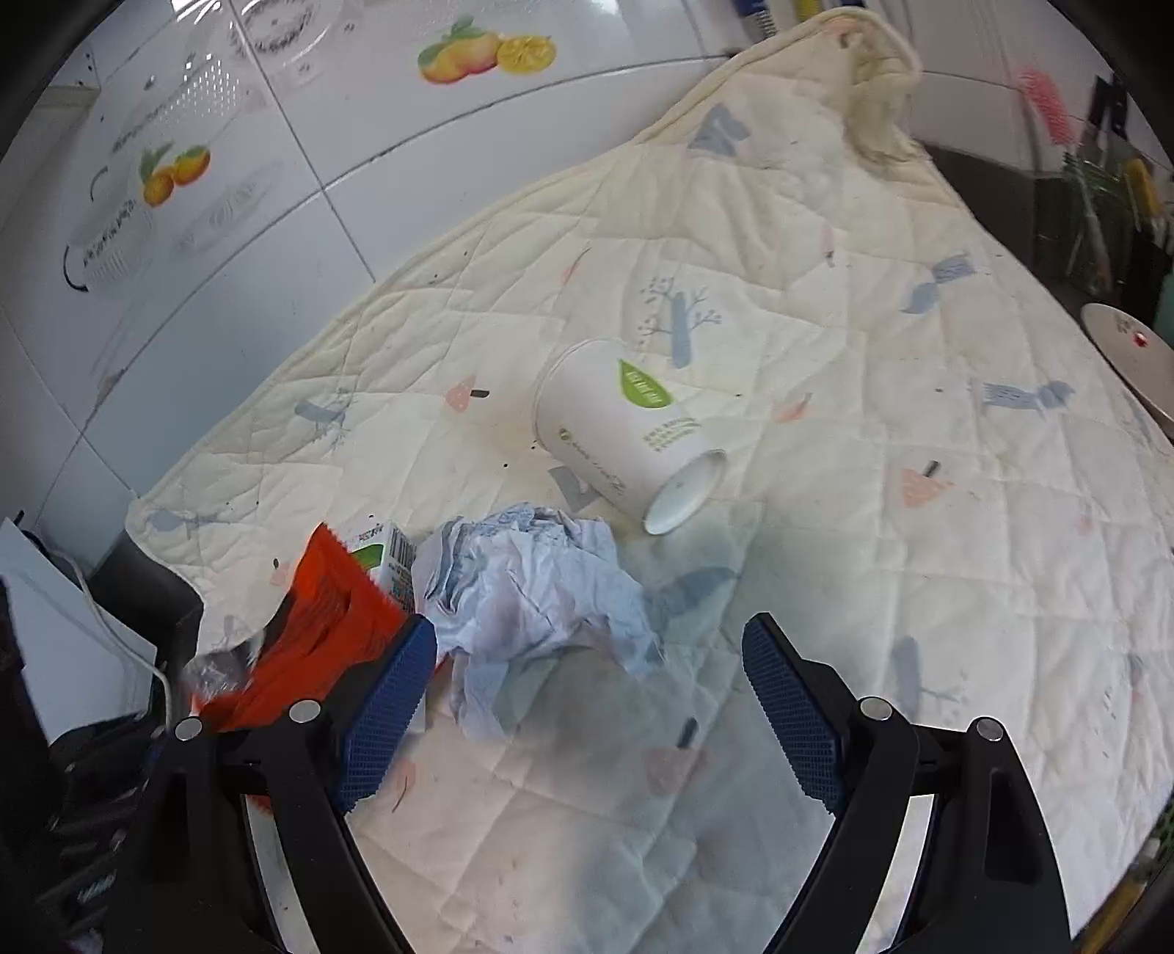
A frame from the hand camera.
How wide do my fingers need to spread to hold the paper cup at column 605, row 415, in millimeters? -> ~57 millimeters
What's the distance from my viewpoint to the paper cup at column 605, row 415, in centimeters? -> ~19.8 centimeters
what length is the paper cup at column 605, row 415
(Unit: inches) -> ~4.0 inches
